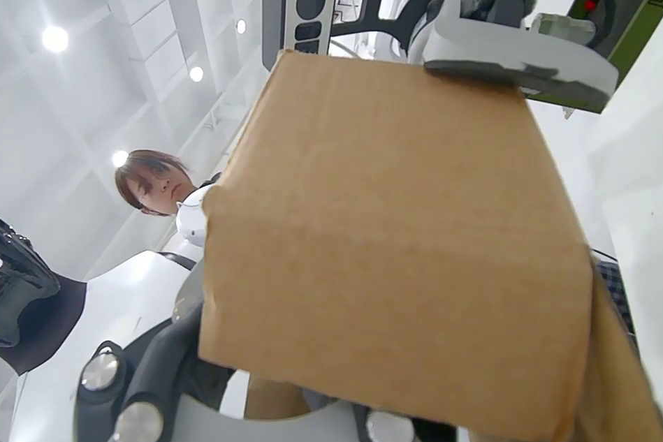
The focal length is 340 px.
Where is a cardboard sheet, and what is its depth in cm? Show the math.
Position in the image: (397, 254)
Endpoints: (209, 192), (590, 283)
Span in the image = √((590 − 209)² + (283 − 192)²) = 392 px
Physical span ≈ 7.5 cm
Distance from the camera = focal length × physical span ÷ span in the image = 340 × 7.5 ÷ 392 = 6.5 cm
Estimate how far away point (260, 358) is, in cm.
6.8
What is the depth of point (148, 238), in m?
4.668
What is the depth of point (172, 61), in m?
4.391
